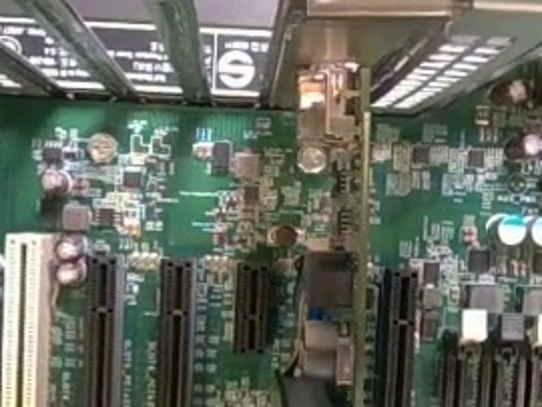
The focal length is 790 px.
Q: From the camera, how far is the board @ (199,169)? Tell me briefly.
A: Close to 223 millimeters.
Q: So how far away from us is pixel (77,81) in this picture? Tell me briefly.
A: About 203 millimeters from the camera.
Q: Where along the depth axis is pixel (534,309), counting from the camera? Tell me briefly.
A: 221 millimeters from the camera.
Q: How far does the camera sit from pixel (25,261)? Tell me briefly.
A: 208 millimeters or so.
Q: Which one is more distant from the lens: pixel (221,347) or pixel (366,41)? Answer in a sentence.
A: Pixel (221,347), it's more distant.
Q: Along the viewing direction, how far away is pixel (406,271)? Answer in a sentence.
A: I'd estimate 217 millimeters.
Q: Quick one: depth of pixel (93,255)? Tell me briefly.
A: Roughly 217 millimeters from the viewpoint.
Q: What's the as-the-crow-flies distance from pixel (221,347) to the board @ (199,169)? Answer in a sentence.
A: They're about 51 millimeters apart.
